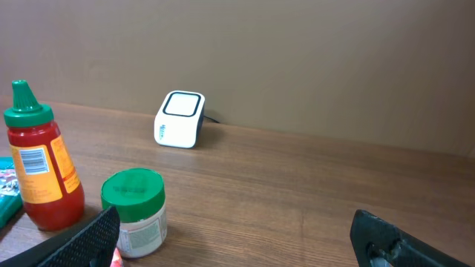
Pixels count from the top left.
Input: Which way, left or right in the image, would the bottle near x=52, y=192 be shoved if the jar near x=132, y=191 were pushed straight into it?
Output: Left
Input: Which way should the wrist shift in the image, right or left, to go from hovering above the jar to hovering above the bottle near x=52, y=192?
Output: Left
